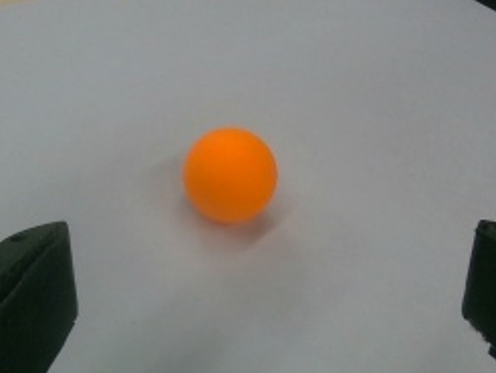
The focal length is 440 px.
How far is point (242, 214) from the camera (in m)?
0.179
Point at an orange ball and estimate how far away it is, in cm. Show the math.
Position in the image: (230, 164)
Opposite edges: (230, 128), (230, 222)
Apparent span = 222 - 128 = 94 px
True span: about 3.8 cm
Distance = focal length * true span / apparent span = 440 * 3.8 / 94 = 17.8 cm
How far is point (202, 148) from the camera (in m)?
0.175
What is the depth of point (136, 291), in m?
0.169
